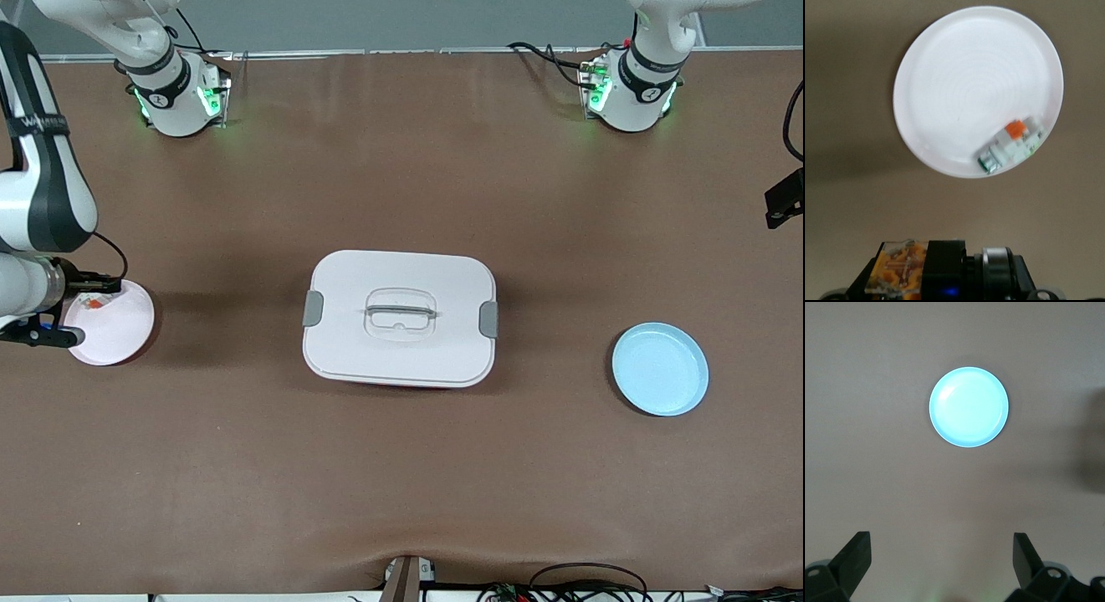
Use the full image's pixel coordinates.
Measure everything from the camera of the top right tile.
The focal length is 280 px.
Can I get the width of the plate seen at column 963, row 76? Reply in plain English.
Looks like 18.2 cm.
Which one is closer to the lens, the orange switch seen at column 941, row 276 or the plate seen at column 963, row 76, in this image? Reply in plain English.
The nearer one is the orange switch.
